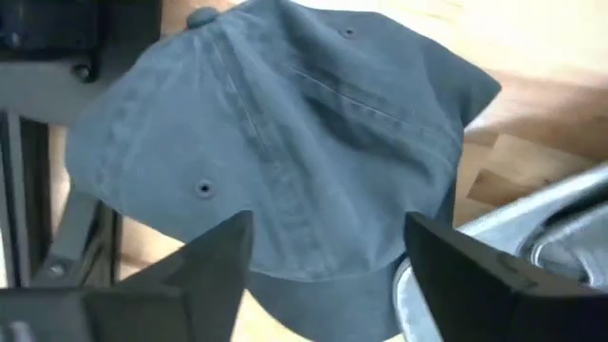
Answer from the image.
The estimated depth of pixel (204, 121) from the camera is 5 inches.
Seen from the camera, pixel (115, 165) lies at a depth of 5 inches.
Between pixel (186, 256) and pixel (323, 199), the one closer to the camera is pixel (186, 256).
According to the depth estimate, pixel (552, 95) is 7 inches from the camera.
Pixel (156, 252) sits 9 inches from the camera.
